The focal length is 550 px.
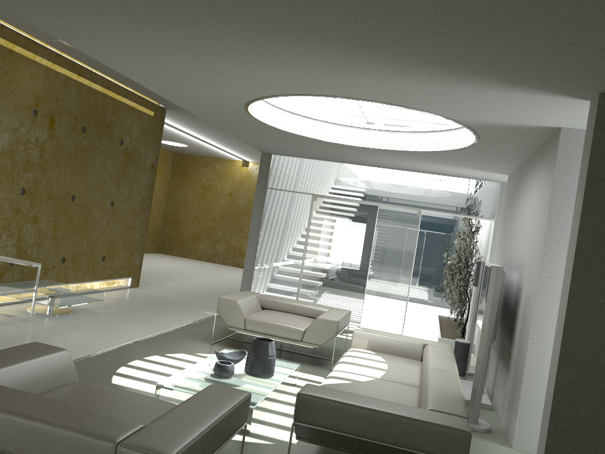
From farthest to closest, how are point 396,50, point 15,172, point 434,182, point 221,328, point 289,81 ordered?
point 434,182 > point 221,328 > point 15,172 > point 289,81 > point 396,50

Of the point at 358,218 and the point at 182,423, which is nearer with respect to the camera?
the point at 182,423

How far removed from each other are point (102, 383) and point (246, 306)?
2.32m

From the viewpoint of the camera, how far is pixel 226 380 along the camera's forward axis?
14.8 feet

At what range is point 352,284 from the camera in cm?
886

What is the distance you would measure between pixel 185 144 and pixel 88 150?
7120mm

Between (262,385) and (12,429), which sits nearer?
(12,429)

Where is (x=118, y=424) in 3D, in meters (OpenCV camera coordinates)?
(-0.80, 0.86, 2.38)

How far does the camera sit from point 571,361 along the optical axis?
11.6ft

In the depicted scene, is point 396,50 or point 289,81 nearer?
point 396,50

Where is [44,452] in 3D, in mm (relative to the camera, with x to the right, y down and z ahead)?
(-1076, 941, 2278)

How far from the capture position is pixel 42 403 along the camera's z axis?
246cm

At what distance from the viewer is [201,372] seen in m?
4.64

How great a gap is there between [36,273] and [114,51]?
4.16m

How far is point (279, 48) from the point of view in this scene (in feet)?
11.9

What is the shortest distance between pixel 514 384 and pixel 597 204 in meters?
2.08

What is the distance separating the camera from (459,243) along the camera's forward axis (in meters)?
10.9

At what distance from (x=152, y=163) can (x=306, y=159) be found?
9.36ft

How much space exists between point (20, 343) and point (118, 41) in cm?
316

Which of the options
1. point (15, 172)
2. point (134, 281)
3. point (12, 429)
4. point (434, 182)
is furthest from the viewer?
point (134, 281)

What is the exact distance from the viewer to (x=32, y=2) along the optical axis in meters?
3.45

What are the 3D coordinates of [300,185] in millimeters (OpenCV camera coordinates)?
(-32, -688, 9154)

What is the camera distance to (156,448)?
87.1 inches
